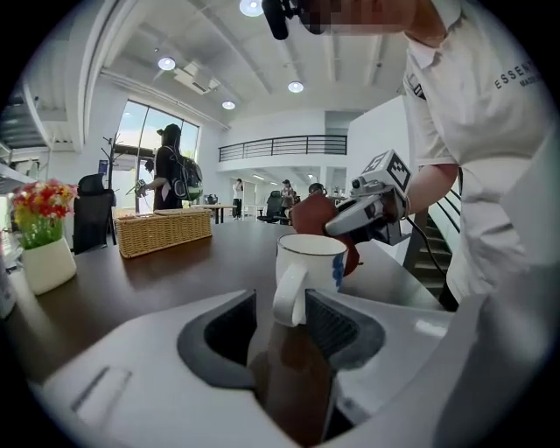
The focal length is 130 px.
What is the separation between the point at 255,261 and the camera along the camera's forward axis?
0.298 meters

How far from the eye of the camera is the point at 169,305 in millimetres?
130

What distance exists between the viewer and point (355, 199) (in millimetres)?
221

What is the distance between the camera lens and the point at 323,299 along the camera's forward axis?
0.075m

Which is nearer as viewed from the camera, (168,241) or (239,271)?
(239,271)

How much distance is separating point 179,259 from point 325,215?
12.95 inches

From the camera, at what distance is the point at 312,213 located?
204 millimetres

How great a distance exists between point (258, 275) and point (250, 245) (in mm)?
178

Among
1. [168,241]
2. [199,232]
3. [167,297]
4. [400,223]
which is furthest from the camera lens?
[199,232]

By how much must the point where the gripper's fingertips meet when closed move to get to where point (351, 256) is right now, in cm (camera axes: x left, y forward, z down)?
(-9.8, 7.1, -0.3)

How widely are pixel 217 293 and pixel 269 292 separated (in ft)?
0.263

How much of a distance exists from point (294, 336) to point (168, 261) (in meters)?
0.302

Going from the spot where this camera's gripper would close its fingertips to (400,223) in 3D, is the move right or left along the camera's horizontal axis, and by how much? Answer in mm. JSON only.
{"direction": "right", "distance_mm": 208}

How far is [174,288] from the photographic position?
0.166 meters

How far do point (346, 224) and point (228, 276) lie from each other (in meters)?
0.218

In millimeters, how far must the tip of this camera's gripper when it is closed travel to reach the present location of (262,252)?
249

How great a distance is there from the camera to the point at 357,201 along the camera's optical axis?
202mm

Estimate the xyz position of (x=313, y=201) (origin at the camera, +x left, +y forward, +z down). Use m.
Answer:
(-0.055, 0.212, -0.036)

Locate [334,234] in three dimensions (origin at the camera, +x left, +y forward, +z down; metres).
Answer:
(-0.081, 0.188, 0.017)

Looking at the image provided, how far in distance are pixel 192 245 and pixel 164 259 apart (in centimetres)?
11.5

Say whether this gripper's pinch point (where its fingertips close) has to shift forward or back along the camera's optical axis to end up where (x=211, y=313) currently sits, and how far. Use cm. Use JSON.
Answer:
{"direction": "back", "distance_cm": 5.0}

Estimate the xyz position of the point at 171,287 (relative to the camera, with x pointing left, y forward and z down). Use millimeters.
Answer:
(176, 166, 104)

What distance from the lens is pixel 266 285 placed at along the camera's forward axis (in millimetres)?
206

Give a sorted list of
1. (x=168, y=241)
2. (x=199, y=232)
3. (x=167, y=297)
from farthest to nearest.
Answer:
(x=199, y=232), (x=168, y=241), (x=167, y=297)

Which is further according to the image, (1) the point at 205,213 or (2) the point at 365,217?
(1) the point at 205,213

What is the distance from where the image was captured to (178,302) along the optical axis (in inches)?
5.52

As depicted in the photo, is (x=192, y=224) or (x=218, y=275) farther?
(x=192, y=224)
